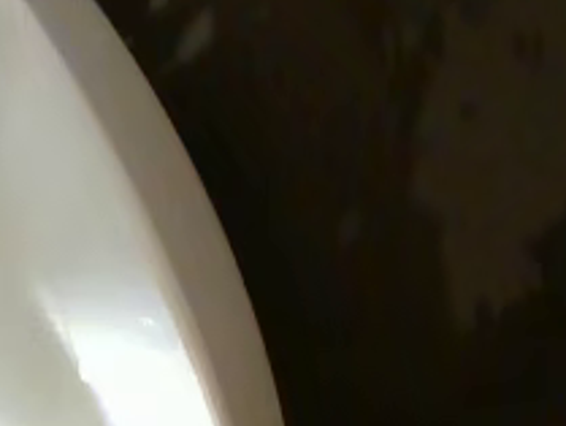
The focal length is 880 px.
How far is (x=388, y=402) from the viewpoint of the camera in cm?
8.6

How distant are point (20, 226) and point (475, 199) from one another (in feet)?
0.177

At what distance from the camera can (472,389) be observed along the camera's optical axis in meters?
0.081

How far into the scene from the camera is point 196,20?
87 mm

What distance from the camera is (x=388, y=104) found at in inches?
3.09

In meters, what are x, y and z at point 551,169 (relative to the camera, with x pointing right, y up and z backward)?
(0.022, 0.004, -0.073)

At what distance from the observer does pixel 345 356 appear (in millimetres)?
87

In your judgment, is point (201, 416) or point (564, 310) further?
point (201, 416)

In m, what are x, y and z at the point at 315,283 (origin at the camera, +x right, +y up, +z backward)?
(0.003, -0.007, -0.087)

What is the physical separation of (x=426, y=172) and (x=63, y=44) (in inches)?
1.52

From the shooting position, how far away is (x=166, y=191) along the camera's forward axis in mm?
88

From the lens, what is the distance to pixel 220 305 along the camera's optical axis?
3.46 inches

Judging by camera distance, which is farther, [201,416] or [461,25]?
[201,416]

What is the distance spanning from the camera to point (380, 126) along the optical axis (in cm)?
7.9

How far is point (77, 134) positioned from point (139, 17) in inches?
0.56

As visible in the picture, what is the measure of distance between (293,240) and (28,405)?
1.76 inches

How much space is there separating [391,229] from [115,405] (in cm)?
4.2

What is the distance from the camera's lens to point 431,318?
0.081 meters

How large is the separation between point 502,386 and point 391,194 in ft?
0.066

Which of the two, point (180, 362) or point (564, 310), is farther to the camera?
point (180, 362)

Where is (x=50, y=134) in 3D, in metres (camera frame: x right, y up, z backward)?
(-0.025, 0.009, -0.096)
